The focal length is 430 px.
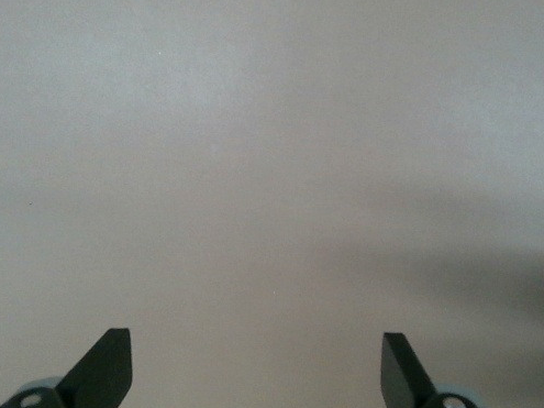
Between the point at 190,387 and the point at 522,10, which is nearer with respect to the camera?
the point at 522,10

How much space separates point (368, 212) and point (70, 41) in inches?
17.59

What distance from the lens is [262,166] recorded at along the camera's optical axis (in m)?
0.56

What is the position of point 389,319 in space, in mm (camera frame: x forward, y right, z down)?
(582, 161, 158)

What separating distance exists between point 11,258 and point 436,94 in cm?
61.8

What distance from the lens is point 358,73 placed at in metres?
0.53

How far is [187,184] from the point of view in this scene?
57.0cm

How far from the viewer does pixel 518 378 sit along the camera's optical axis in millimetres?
582

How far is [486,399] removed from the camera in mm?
590

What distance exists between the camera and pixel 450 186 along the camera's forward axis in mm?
547

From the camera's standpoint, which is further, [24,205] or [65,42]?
[24,205]

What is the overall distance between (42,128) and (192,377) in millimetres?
402

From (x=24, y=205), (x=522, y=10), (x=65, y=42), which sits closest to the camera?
(x=522, y=10)

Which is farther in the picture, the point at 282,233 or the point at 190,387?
the point at 190,387

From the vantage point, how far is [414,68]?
1.726 feet

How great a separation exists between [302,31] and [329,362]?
446 mm

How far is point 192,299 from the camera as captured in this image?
0.60 m

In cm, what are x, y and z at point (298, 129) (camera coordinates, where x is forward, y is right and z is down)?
(54.9, 3.4, -9.7)

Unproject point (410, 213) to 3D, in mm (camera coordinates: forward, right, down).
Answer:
(557, 183, 13)

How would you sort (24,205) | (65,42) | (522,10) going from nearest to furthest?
(522,10) → (65,42) → (24,205)

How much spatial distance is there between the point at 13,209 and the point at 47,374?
0.24 metres

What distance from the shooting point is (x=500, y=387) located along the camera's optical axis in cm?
58.6

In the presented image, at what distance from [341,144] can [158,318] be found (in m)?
0.35
